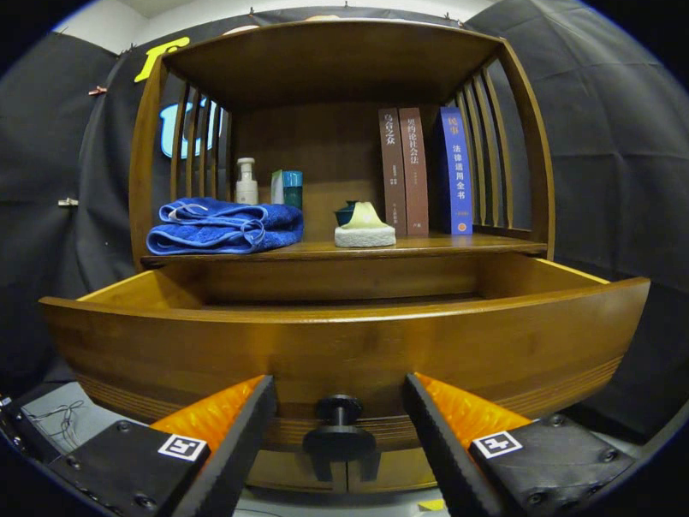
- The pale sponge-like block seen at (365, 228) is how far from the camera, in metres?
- Roughly 0.321 metres from the viewpoint.
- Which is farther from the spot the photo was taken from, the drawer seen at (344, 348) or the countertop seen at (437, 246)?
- The farther one is the countertop.
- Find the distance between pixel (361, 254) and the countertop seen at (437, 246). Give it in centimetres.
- My estimate is 8.9 centimetres.
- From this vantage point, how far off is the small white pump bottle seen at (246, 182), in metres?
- I'd estimate 0.499 metres.
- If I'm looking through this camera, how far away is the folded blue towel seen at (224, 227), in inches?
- Looks like 11.8 inches.
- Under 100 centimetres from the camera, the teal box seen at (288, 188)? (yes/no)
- Yes
